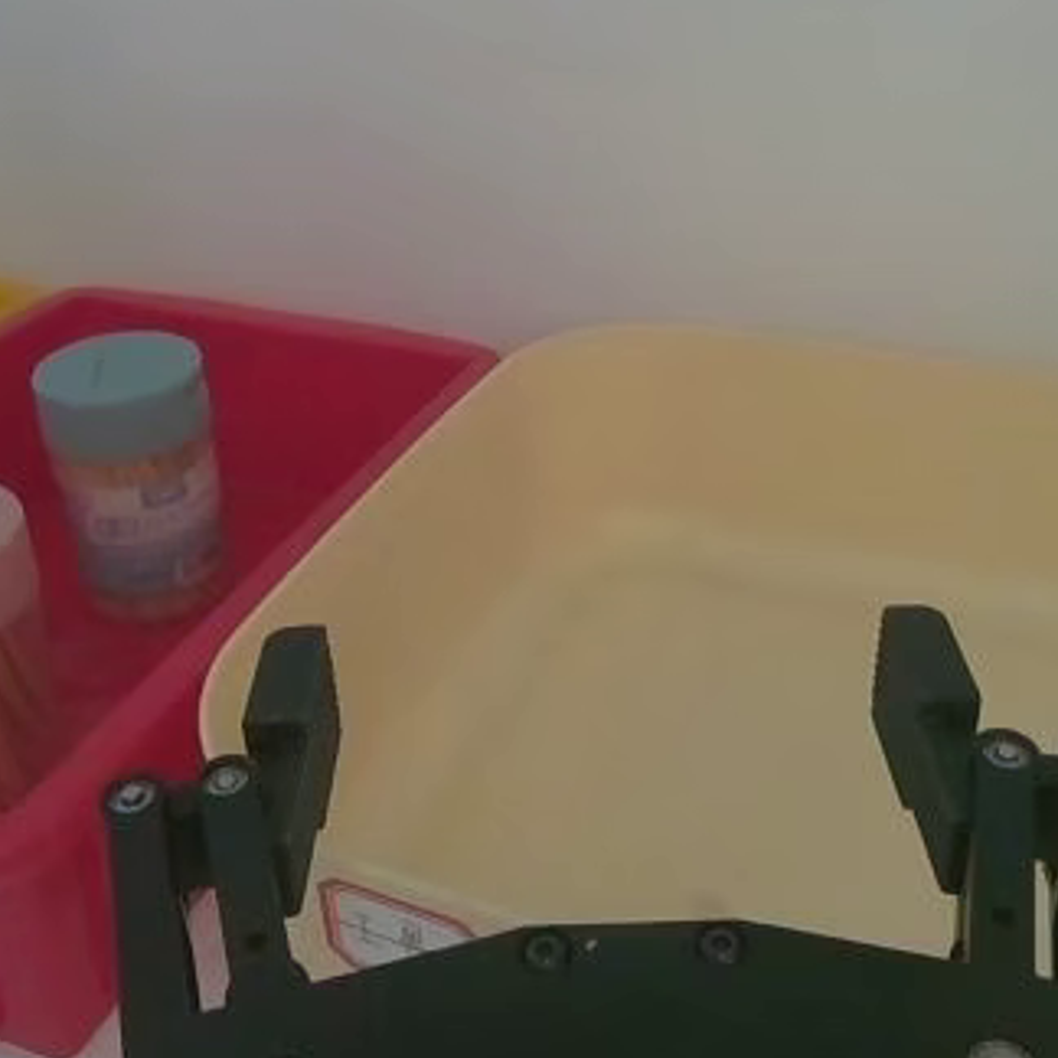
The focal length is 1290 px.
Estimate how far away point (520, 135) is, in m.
0.43
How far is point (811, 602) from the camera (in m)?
0.41
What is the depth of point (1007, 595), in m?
0.40
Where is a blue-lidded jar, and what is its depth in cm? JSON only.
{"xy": [125, 406], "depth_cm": 36.0}
